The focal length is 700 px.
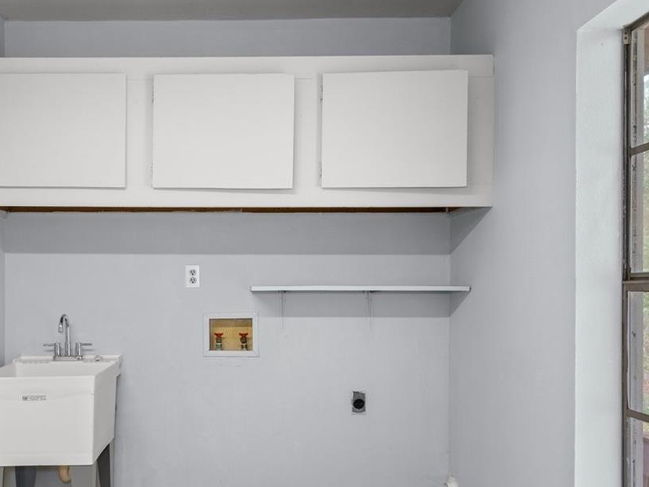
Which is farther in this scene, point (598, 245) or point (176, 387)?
point (176, 387)

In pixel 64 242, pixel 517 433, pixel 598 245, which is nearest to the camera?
pixel 598 245

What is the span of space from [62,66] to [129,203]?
0.68 m

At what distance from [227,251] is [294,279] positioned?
37 centimetres

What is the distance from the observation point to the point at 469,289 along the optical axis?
3.39 metres

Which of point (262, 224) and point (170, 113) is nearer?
point (170, 113)

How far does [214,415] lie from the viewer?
352cm

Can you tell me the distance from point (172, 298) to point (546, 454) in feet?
6.26

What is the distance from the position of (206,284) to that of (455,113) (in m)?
1.44

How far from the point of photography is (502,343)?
2.98m

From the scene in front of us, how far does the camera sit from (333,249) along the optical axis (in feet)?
12.0

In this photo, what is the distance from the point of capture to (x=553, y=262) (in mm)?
2537

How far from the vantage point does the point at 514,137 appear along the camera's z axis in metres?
2.97

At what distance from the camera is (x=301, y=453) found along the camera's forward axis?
11.7ft

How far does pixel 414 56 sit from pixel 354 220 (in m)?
0.85

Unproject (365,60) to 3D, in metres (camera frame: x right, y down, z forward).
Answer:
(0.17, -0.81, 3.24)

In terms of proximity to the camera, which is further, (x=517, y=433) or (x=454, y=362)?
(x=454, y=362)

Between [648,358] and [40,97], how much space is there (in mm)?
2543

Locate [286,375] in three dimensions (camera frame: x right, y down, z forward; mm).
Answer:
(-203, 683, 3583)

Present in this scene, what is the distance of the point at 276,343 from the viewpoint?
3590 millimetres

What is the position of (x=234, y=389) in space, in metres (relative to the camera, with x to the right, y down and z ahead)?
(-0.47, 0.76, 3.54)

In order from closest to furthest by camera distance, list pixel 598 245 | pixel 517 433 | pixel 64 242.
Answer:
pixel 598 245 < pixel 517 433 < pixel 64 242

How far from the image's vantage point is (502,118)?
314 cm
